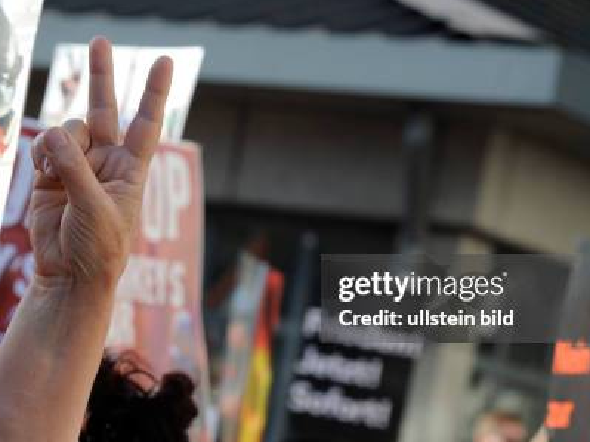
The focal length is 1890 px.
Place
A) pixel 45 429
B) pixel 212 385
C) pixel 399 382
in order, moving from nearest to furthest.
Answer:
1. pixel 45 429
2. pixel 399 382
3. pixel 212 385

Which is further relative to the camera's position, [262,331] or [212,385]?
[212,385]

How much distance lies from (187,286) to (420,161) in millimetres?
9135

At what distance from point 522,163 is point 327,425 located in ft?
20.7

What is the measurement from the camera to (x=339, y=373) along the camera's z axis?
971 cm

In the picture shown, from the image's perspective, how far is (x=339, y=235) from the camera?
15.9 m

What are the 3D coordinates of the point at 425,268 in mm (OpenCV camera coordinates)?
(168, 61, 2454)

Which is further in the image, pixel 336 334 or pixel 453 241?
pixel 453 241

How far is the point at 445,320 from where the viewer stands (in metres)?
2.43

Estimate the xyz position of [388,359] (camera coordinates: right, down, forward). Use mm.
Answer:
(469, 700, 9566)

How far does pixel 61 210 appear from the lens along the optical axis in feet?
7.65

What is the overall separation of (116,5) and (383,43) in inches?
101

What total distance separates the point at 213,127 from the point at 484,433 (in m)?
8.93

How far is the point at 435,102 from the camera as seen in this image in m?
14.3

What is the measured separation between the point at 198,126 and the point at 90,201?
1405 centimetres

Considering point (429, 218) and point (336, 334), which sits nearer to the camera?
point (336, 334)

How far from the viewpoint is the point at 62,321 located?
2207mm

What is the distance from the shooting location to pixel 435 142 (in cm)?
1531

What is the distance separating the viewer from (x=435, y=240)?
15.4m

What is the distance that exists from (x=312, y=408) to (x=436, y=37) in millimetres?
4943

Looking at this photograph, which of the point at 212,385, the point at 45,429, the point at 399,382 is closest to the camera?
the point at 45,429

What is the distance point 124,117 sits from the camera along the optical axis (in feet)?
18.6

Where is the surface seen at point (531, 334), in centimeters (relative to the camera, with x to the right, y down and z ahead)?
(30, 15, 244)
